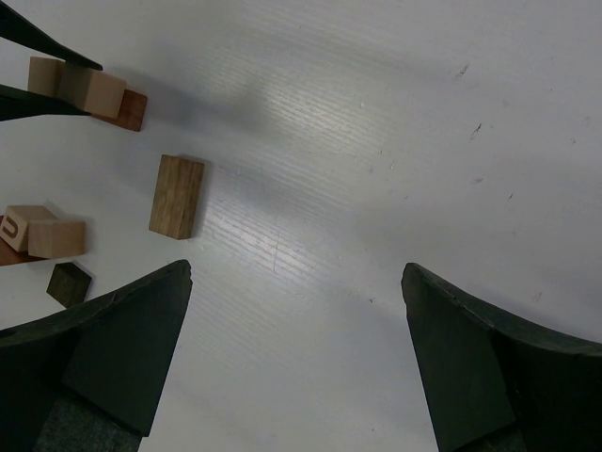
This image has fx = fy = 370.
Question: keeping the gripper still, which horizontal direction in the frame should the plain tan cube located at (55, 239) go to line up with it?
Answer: right

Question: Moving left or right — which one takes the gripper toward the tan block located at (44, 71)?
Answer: left

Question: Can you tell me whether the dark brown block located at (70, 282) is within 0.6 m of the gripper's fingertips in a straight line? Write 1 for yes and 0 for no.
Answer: 1

